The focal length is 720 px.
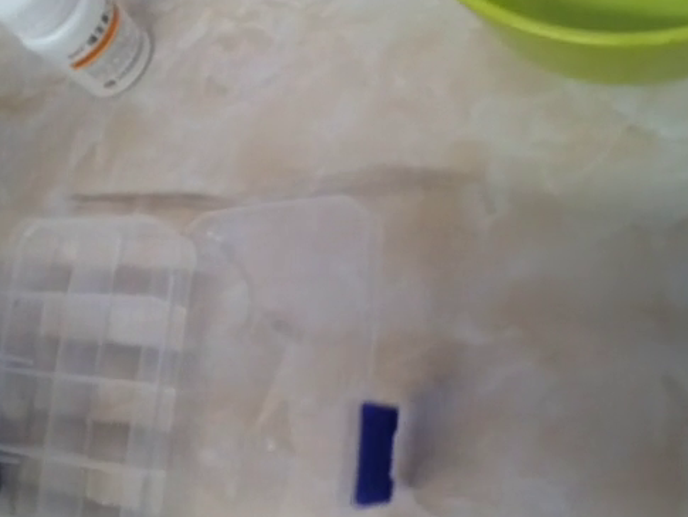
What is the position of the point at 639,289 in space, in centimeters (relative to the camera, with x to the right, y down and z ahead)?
(7.5, 0.8, 17.8)

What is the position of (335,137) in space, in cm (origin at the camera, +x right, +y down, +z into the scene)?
(-0.3, -3.7, 22.2)

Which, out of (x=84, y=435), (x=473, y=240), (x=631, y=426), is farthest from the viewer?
(x=84, y=435)

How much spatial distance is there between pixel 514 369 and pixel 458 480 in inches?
1.25

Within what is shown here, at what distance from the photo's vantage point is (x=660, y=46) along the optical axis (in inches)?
5.65

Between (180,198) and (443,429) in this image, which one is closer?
(443,429)

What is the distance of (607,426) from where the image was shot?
171 mm

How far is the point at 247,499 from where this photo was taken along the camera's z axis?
19.8 cm

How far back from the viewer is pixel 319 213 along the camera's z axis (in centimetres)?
21.6

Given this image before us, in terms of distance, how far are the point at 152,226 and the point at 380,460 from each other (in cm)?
11.0

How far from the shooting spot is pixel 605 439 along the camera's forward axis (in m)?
0.170

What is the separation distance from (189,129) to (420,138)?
83 mm

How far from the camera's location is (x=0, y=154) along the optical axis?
276mm

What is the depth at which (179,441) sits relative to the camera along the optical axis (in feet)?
0.690

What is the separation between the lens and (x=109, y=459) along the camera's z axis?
8.54 inches

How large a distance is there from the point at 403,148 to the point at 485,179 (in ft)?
0.089

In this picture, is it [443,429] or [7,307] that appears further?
[7,307]

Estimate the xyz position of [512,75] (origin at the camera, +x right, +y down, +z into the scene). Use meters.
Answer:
(0.050, -0.053, 0.207)

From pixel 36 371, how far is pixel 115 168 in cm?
7.7

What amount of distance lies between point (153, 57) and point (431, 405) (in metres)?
0.164

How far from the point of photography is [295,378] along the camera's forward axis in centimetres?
20.3

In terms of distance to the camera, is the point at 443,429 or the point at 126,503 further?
the point at 126,503

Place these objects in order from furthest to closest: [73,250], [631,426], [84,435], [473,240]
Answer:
[73,250]
[84,435]
[473,240]
[631,426]
